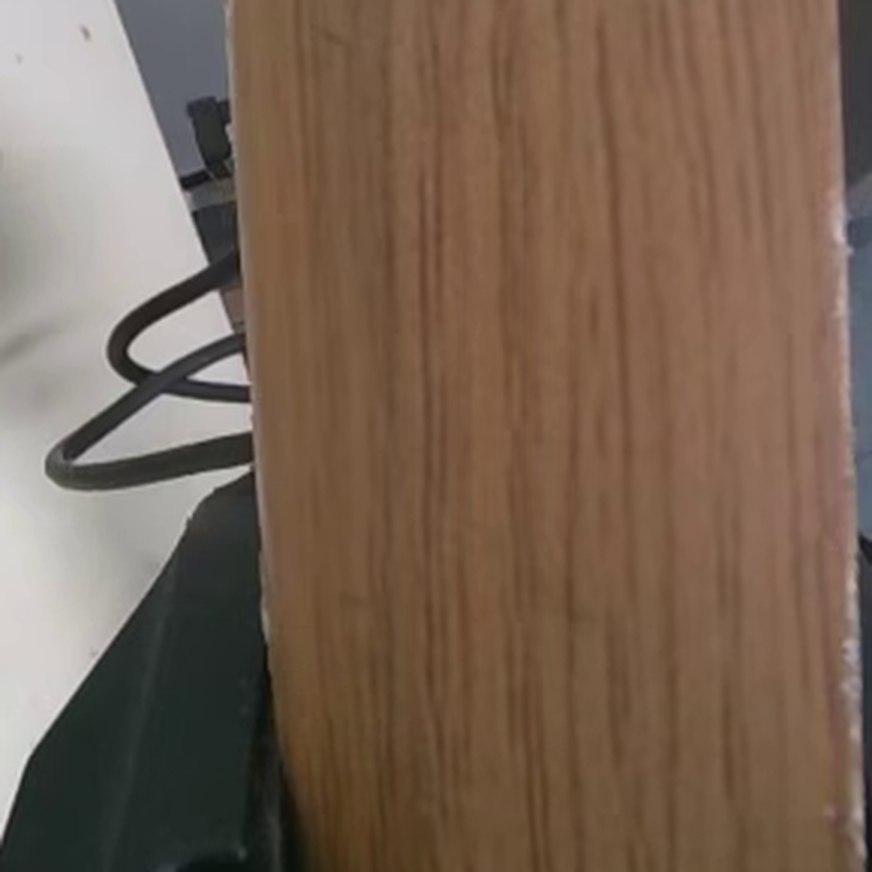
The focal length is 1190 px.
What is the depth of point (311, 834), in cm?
6.1
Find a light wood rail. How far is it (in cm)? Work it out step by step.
Position in the image: (533, 413)
Edge pixels: (258, 394), (847, 367)
Apparent size = √((847 − 258)² + (394 − 367)²) = 590 px
Real size ≈ 3.0 cm
Depth = focal length × real size / apparent size = 1190 × 3.0 / 590 = 6.1 cm
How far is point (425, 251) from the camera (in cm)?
6.0
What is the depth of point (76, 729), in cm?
6.6
